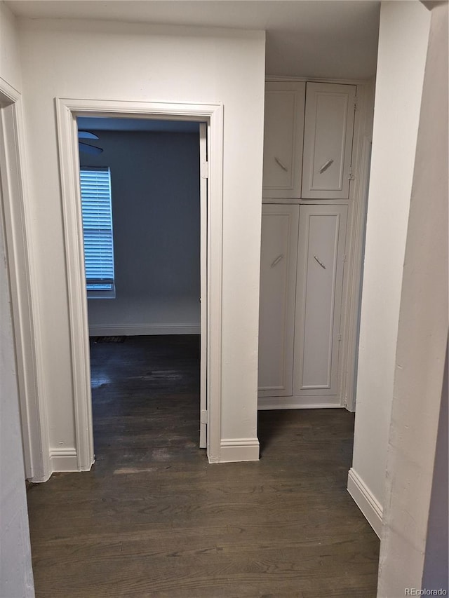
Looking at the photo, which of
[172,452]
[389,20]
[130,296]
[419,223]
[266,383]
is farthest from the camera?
[130,296]

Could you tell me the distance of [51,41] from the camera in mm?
2055

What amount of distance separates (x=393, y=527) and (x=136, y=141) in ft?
16.5

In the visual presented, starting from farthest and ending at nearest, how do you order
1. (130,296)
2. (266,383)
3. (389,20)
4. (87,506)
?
1. (130,296)
2. (266,383)
3. (87,506)
4. (389,20)

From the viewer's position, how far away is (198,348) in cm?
489

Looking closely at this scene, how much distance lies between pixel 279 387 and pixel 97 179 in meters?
3.54

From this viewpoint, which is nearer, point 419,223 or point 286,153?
point 419,223

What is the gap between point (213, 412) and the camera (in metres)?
2.50

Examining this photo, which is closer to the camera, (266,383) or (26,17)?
(26,17)

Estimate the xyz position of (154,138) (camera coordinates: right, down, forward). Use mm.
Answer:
(-876, -2016, 5105)

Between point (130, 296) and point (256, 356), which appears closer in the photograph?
point (256, 356)

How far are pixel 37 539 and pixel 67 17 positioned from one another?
2.52 meters

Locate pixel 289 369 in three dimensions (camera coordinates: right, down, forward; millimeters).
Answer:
(516, 558, 3236)

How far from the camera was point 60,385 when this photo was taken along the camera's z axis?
93.2 inches

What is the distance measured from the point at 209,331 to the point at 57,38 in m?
1.74

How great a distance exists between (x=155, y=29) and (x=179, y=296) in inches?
143

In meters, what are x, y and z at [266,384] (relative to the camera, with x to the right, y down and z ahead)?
(0.34, 0.68, 3.24)

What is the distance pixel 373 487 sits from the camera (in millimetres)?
2008

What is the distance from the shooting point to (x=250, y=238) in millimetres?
2346

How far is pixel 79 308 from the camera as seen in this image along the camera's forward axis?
2.31m

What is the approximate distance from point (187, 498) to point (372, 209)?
179cm

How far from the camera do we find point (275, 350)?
3191 millimetres

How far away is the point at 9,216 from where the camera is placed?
81.9 inches
